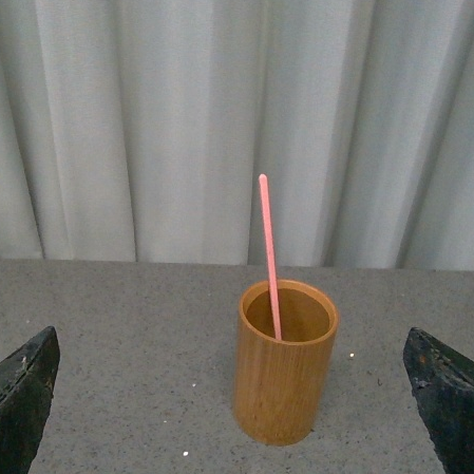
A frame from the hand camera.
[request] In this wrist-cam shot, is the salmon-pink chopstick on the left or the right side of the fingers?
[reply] right
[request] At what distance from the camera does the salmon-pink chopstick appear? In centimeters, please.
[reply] 36.9 cm
